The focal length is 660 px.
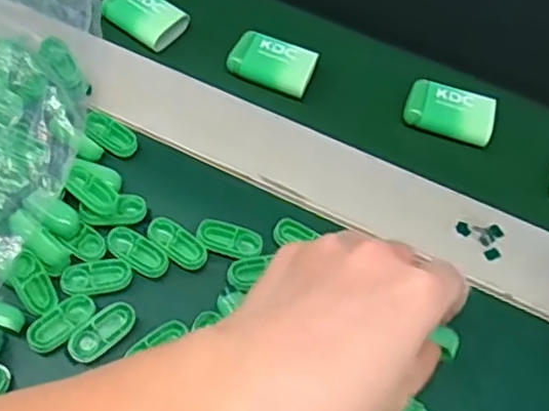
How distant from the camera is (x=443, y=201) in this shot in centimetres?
38.3

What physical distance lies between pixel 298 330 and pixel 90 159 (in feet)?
0.566

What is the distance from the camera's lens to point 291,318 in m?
0.248

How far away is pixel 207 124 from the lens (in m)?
0.388

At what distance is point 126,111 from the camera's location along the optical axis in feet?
1.258

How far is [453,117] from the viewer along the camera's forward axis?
40.6 centimetres

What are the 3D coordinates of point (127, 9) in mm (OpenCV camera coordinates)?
(-93, -125, 412)

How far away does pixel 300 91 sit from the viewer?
40.6 centimetres

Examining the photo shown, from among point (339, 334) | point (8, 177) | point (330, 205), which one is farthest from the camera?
point (330, 205)

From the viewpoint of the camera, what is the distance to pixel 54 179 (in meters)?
0.319

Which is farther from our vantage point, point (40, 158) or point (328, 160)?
point (328, 160)

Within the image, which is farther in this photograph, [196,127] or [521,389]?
[196,127]

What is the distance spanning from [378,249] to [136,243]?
0.430ft

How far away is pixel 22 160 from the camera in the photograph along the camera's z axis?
31.5cm

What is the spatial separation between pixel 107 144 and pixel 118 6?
4.15 inches

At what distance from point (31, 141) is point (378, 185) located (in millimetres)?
190

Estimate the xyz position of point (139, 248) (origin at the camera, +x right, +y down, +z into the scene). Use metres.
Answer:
(-0.069, 0.022, 0.333)

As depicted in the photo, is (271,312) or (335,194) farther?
(335,194)

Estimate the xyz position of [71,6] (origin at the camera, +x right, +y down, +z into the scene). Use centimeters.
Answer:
(-13.0, -12.8, 41.1)

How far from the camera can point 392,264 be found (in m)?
0.258

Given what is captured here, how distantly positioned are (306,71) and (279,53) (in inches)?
0.82

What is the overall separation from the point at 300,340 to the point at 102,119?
191 millimetres

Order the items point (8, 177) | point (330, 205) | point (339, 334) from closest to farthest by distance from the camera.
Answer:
1. point (339, 334)
2. point (8, 177)
3. point (330, 205)
